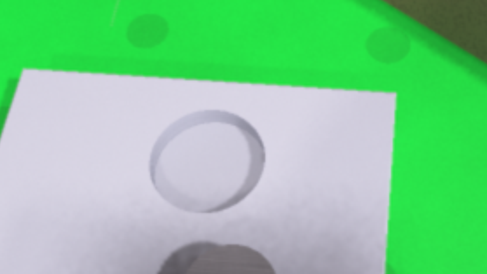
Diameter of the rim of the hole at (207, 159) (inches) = 0.9 inches
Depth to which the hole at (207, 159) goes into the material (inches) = 0.2 inches
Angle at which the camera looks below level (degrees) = 60°
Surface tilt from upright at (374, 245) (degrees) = 89°
